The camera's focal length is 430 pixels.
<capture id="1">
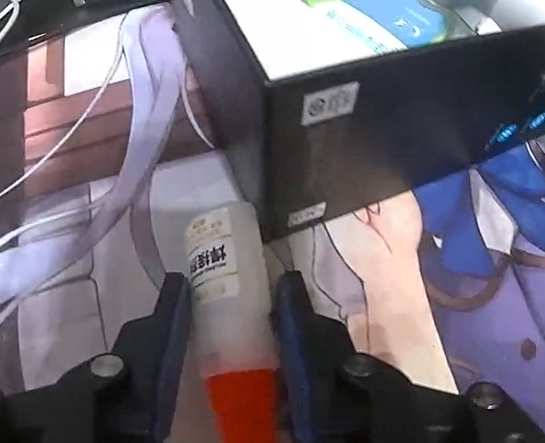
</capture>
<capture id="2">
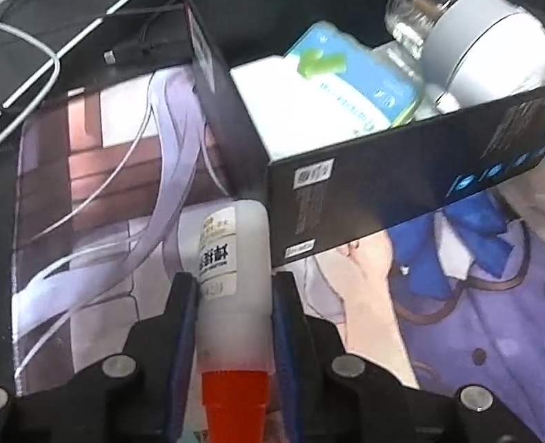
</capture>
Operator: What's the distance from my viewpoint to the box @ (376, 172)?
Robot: roughly 14.5 centimetres
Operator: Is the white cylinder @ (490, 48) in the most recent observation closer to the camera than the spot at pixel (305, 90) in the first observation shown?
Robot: no
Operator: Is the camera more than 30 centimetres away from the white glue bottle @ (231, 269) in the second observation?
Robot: no
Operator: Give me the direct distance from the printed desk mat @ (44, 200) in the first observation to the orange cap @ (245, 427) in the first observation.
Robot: roughly 11.1 centimetres
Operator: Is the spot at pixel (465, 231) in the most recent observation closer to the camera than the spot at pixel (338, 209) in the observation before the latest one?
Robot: no
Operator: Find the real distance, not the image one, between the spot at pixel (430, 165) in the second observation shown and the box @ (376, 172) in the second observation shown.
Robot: roughly 3.0 centimetres
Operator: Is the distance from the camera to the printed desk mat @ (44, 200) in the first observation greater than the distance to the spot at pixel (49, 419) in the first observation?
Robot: yes
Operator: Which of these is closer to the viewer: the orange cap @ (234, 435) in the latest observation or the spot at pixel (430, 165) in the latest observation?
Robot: the orange cap @ (234, 435) in the latest observation
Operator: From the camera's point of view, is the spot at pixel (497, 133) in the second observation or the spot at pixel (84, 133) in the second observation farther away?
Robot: the spot at pixel (84, 133) in the second observation
